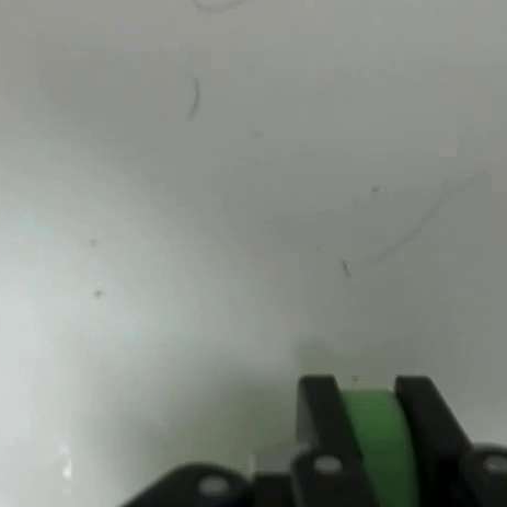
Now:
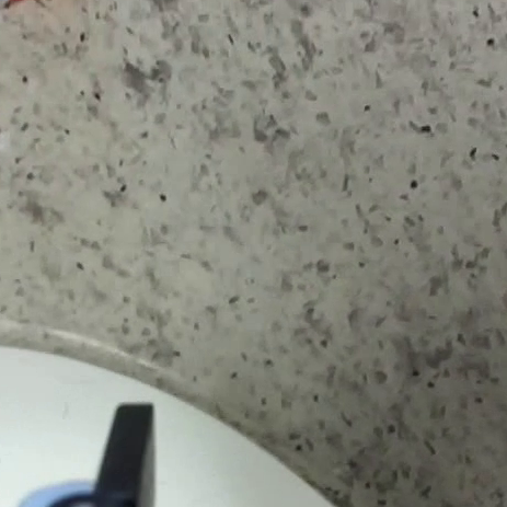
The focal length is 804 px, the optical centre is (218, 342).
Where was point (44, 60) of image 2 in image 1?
out of view
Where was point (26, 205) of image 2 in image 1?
out of view
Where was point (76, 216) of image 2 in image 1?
out of view
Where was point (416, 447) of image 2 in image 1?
out of view
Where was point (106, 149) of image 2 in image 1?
out of view
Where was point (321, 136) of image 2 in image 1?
out of view
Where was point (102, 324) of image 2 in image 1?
out of view
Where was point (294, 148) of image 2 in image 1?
out of view
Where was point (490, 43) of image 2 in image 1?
out of view
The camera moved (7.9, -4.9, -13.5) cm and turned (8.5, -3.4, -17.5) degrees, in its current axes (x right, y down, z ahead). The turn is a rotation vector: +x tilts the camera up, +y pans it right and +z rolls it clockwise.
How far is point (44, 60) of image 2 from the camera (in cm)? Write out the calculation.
Same point in image 1: out of view, so can't triangulate
Depth ≈ 25.6 cm
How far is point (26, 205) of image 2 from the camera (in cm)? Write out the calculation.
Same point in image 1: out of view, so can't triangulate
Depth ≈ 25.0 cm
